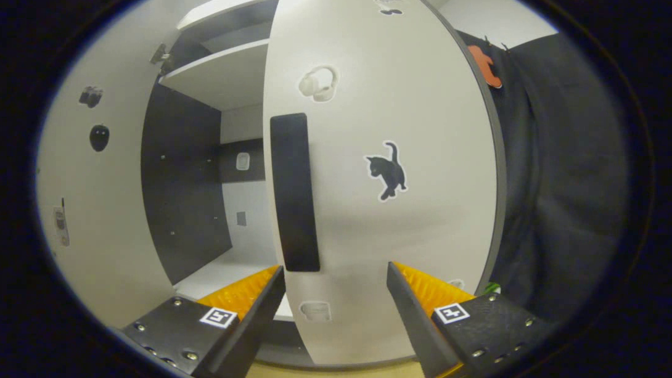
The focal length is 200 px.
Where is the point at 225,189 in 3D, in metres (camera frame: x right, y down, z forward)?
(-0.323, 0.003, 0.515)

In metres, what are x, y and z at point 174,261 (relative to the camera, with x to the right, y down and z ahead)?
(-0.327, 0.170, 0.271)

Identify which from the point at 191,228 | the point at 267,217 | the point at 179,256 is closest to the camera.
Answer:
the point at 179,256

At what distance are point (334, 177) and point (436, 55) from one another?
0.21 m

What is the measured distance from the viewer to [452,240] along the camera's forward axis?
0.18 m

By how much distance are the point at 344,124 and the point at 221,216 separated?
0.49 metres

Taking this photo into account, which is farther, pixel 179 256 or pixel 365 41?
pixel 179 256

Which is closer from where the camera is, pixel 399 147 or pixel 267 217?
pixel 399 147

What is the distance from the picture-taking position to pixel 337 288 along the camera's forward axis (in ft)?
0.60

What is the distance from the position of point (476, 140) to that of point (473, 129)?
0.01 metres

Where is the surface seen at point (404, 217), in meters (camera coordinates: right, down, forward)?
(0.065, 0.031, 0.177)

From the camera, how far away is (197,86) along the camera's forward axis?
0.996 ft

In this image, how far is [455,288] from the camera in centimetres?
9.0

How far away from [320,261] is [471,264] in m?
0.18

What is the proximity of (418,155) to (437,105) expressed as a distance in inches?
2.63

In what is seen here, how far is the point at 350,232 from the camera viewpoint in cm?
17.8

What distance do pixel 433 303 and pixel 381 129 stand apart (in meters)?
0.16

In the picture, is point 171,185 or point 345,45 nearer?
point 345,45

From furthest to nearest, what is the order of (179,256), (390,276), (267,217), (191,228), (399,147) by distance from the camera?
(267,217) > (191,228) > (179,256) > (399,147) > (390,276)

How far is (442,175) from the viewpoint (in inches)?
6.82

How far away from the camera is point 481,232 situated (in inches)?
7.03

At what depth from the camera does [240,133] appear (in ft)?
1.69

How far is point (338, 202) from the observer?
0.17 metres
